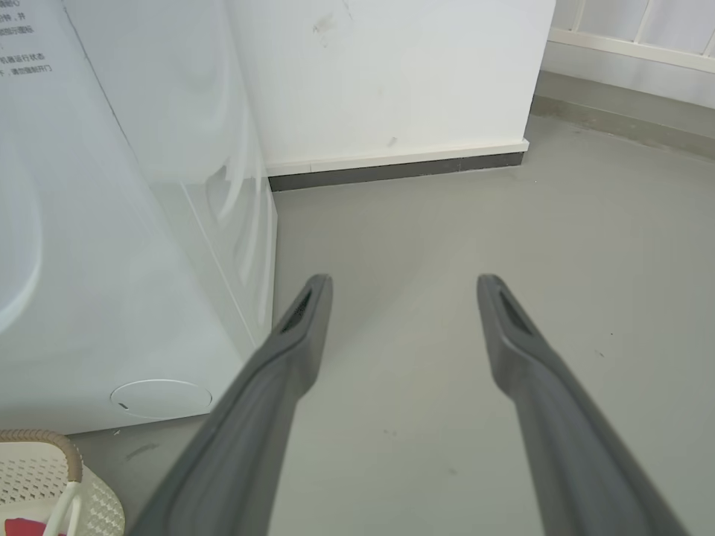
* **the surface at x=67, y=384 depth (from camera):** 0.448 meters
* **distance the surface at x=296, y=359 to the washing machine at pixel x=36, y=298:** 0.375 meters
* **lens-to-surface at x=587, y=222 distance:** 0.820 meters
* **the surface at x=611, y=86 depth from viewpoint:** 1.277 meters
